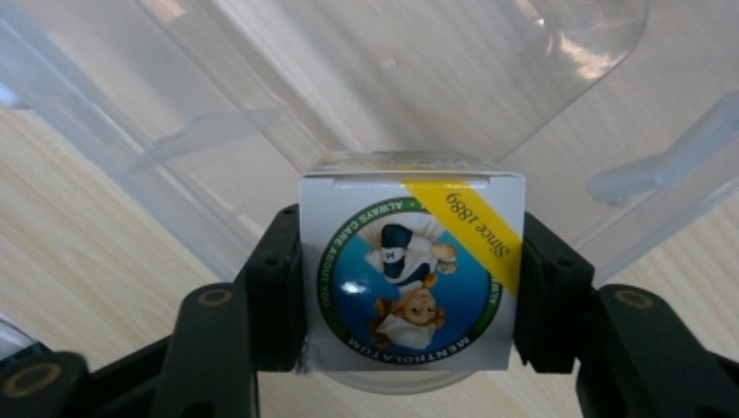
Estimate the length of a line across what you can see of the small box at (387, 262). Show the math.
Physical size ≈ 4.3 cm
Edge pixels: (304, 262), (518, 262)
Size in the image = 518 - 304 = 214 px
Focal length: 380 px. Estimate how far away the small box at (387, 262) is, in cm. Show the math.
Distance from the camera = focal length × physical size / size in the image = 380 × 4.3 / 214 = 7.6 cm
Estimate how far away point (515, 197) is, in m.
0.073
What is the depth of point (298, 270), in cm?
7.4
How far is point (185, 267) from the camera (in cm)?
21.1
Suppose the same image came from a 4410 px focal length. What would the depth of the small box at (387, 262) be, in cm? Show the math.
Distance from the camera = focal length × physical size / size in the image = 4410 × 4.3 / 214 = 88.6 cm
